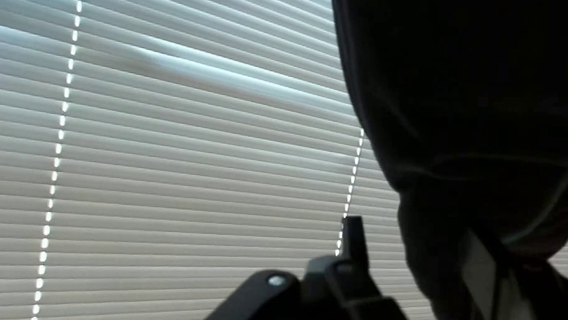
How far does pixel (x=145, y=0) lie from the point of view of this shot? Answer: Approximately 27 inches.
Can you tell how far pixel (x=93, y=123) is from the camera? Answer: Close to 27 inches.
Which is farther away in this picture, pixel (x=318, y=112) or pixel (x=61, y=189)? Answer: Pixel (x=318, y=112), it's more distant.
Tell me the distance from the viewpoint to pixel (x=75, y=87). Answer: About 26 inches.
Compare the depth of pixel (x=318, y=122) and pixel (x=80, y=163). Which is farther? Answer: Probably pixel (x=318, y=122).
